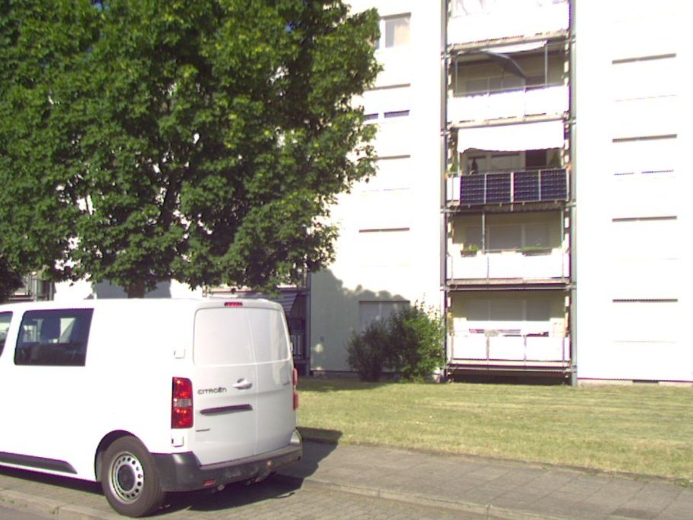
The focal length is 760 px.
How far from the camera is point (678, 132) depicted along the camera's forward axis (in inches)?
1128

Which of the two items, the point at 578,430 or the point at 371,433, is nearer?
the point at 371,433

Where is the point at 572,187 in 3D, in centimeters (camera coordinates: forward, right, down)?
(2767, 746, -235)

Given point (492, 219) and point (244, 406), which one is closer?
point (244, 406)

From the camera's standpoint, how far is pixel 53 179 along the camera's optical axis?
1298 centimetres

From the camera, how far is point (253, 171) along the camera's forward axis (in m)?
14.9

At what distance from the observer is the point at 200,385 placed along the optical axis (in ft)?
19.9

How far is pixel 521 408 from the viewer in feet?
48.1

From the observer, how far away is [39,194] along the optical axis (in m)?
13.7

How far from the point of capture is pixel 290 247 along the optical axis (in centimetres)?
1491

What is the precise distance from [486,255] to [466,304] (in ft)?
6.48

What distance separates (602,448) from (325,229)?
7.61m

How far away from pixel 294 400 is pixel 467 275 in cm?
2104

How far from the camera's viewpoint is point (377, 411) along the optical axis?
13.8m

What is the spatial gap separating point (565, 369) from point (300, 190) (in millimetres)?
16361

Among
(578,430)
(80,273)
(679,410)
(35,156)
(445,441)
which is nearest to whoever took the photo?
(445,441)

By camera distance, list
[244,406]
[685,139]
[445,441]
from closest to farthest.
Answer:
[244,406] < [445,441] < [685,139]

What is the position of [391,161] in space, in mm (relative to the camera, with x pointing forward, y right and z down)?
(30835, 1642, -3739)

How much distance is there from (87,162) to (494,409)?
28.4ft

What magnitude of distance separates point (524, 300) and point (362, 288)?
232 inches

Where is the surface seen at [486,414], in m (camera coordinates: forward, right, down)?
(14.03, 2.43, 2.68)

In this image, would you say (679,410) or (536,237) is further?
(536,237)

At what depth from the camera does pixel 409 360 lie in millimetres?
23651
